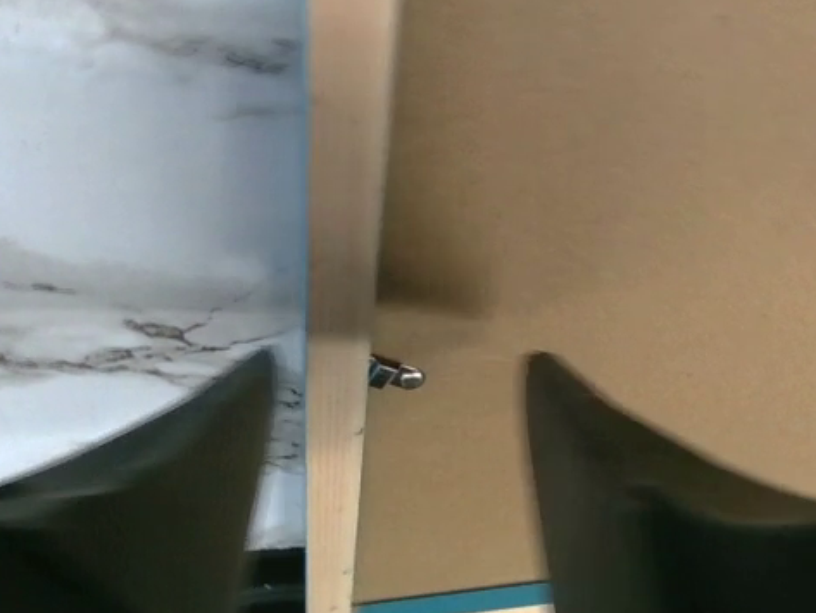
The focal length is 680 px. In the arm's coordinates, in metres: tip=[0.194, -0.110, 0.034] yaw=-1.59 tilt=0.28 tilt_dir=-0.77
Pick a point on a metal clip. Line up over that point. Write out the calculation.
Metal clip: at (385, 372)
Spot straight below the gripper: (392, 313)
Gap right in the image: about -0.003 m
Gap up in the image: about -0.019 m
Image right, in the arm's axes = (cos(yaw), sin(yaw)) = (cos(-1.59), sin(-1.59)) = (-0.019, -1.000)
Image up, in the arm's axes = (-sin(yaw), cos(yaw)) = (1.000, -0.019)
Move = gap right * image right + gap up * image up = -0.003 * (-0.019, -1.000) + (-0.019) * (1.000, -0.019) = (-0.019, 0.003) m
New position = tip + move = (0.194, -0.110) + (-0.019, 0.003) = (0.175, -0.107) m
Length of the move = sqrt((-0.019)^2 + 0.003^2) = 0.019 m
Lined up to begin with (within 0.02 m)? 0.019 < 0.02, so yes
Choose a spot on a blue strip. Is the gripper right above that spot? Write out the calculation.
Blue strip: at (511, 596)
Spot straight below the gripper: (392, 313)
Gap right in the image: about 0.040 m
Gap up in the image: about -0.145 m
Image right, in the arm's axes = (cos(yaw), sin(yaw)) = (cos(-1.59), sin(-1.59)) = (-0.019, -1.000)
Image up, in the arm's axes = (-sin(yaw), cos(yaw)) = (1.000, -0.019)
Move = gap right * image right + gap up * image up = 0.040 * (-0.019, -1.000) + (-0.145) * (1.000, -0.019) = (-0.146, -0.037) m
New position = tip + move = (0.194, -0.110) + (-0.146, -0.037) = (0.048, -0.147) m
Length of the move = sqrt((-0.146)^2 + (-0.037)^2) = 0.151 m
Lined up (within 0.02 m)? 0.151 >= 0.02, so no
